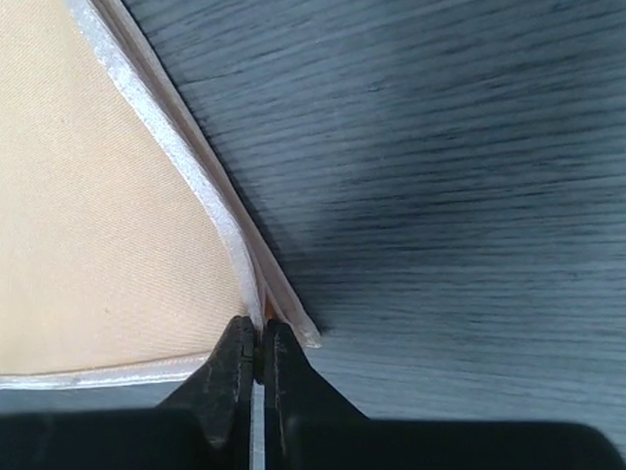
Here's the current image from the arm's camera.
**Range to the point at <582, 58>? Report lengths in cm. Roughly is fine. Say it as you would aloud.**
Nine centimetres.

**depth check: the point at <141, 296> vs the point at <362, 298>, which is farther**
The point at <141, 296>.

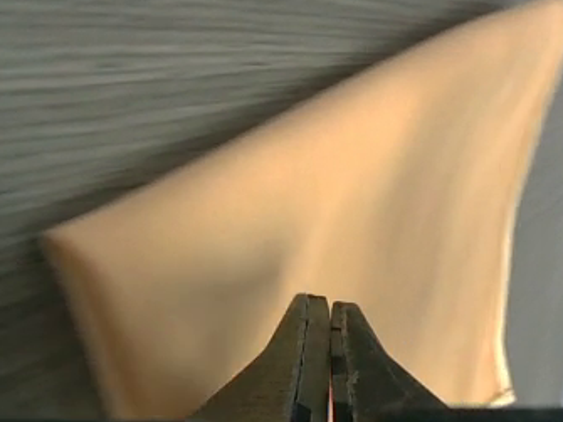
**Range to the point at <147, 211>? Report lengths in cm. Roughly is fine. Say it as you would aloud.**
Twelve centimetres.

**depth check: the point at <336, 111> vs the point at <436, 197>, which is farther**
The point at <436, 197>.

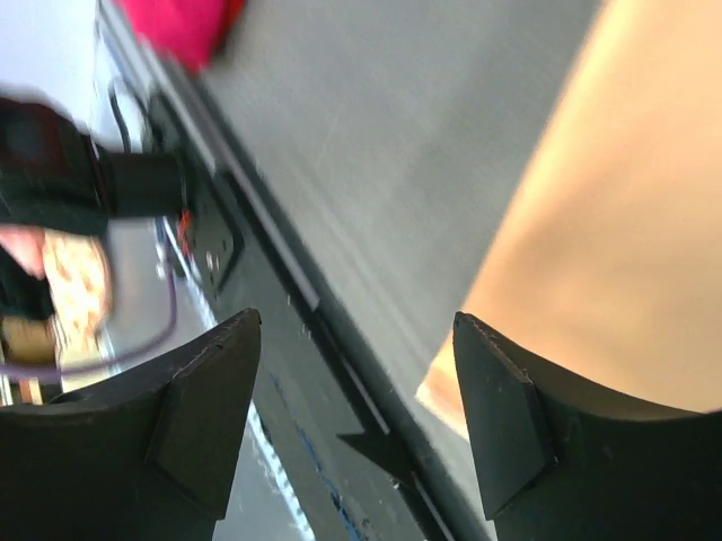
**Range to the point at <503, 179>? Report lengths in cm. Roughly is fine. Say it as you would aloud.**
Seventeen centimetres.

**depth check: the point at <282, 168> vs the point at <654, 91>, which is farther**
The point at <282, 168>.

